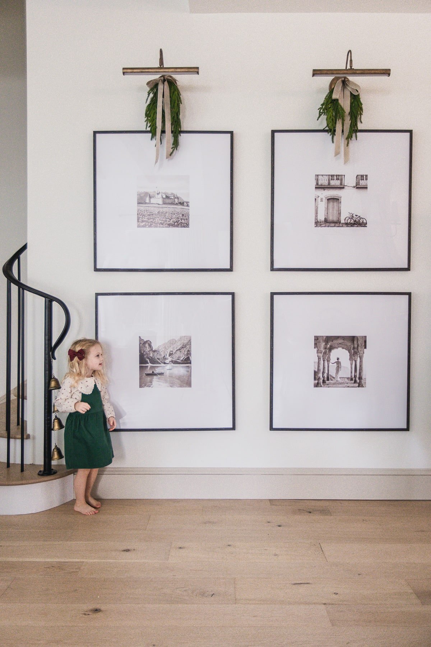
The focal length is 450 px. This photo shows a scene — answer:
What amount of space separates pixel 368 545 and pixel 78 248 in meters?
2.08

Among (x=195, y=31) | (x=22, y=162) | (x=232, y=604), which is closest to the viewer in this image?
(x=232, y=604)

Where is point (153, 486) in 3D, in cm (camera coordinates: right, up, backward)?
(-35, -91, -253)

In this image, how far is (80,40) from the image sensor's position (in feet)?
7.96

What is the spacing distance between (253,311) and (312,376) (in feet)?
1.60

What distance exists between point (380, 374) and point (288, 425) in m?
0.58

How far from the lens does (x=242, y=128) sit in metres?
2.46

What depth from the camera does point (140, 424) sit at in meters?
2.52

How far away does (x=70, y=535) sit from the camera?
7.00 feet

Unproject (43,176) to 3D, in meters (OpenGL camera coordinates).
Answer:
(-0.94, 0.81, -2.48)

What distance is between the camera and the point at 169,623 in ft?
5.10

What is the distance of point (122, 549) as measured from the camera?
201 cm

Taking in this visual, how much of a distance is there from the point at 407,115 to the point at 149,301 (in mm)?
1735

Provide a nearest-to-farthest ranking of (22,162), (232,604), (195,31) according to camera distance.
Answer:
(232,604) → (195,31) → (22,162)

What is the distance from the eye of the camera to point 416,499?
99.5 inches

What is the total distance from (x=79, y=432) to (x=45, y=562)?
2.01 ft

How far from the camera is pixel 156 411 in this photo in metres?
2.51

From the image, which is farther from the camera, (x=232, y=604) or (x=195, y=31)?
(x=195, y=31)

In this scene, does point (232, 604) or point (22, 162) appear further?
point (22, 162)

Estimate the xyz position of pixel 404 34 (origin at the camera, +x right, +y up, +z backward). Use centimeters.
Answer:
(102, 155, -242)

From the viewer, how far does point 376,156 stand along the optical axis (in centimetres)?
245

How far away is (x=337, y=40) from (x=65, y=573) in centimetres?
290

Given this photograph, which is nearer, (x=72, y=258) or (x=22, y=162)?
(x=72, y=258)
